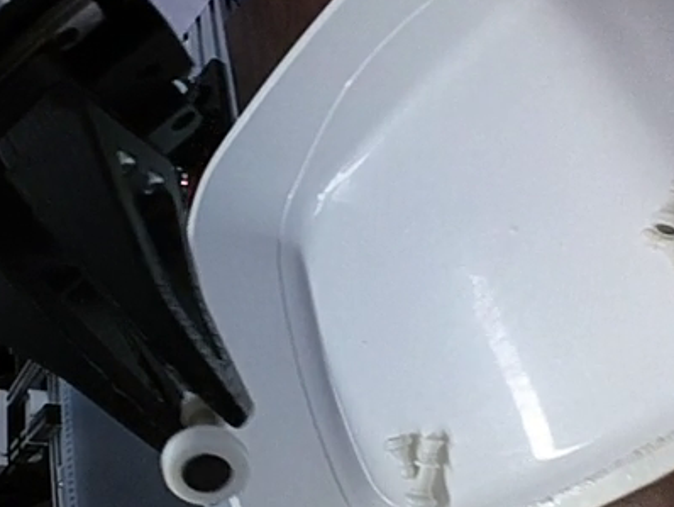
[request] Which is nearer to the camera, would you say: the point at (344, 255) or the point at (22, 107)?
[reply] The point at (22, 107)
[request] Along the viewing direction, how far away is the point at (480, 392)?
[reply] Approximately 277 mm
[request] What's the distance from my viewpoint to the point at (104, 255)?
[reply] Approximately 106 mm
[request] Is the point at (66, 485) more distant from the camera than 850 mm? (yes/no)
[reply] No
